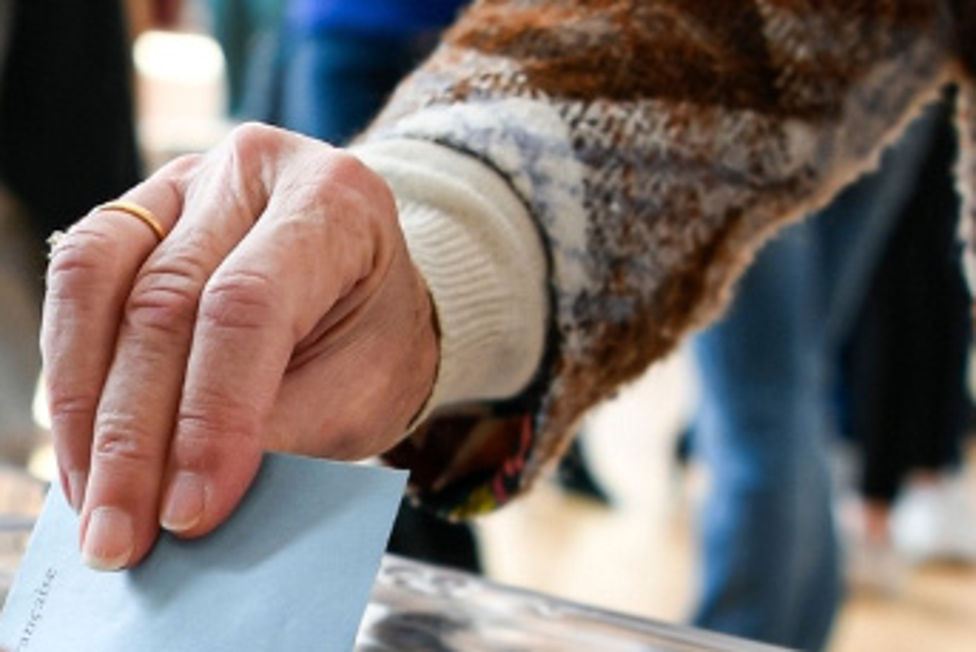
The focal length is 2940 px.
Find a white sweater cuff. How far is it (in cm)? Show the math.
Pixel: (470, 266)
Edge pixels: (428, 143), (516, 394)
Size in pixels = sqrt((516 - 428)**2 + (394 - 143)**2) = 266 px
Real size ~ 6.5 cm
Distance = focal length * real size / size in pixels = 2940 * 6.5 / 266 = 71.8 cm
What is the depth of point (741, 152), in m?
0.775
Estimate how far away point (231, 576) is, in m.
0.592
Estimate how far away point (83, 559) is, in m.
0.610
